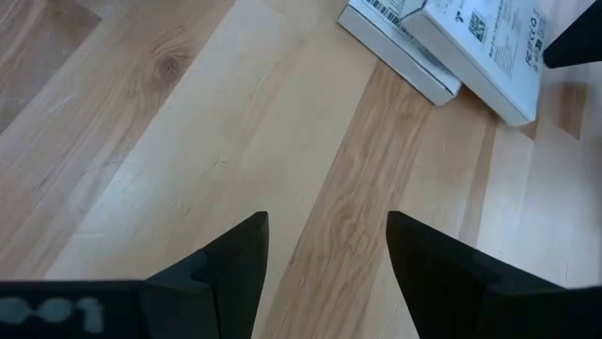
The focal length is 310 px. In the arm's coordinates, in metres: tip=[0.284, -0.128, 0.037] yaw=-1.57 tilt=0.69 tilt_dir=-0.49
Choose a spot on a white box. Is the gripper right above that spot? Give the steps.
White box: pixel (371, 17)
Spot straight below the gripper: (291, 232)
Gap right in the picture ~ 0.039 m
Gap up in the picture ~ 0.119 m
Picture right, in the arm's axes = (cos(yaw), sin(yaw)) = (cos(-1.57), sin(-1.57)) = (0.001, -1.000)
Picture up, in the arm's axes = (-sin(yaw), cos(yaw)) = (1.000, 0.001)
Move = gap right * picture right + gap up * picture up = 0.039 * (0.001, -1.000) + 0.119 * (1.000, 0.001) = (0.119, -0.039) m
Target = tip + move = (0.284, -0.128) + (0.119, -0.039) = (0.403, -0.167) m
Length of the move = sqrt(0.119**2 + (-0.039)**2) = 0.125 m
Lined up (within 0.02 m)? 0.125 >= 0.02, so no
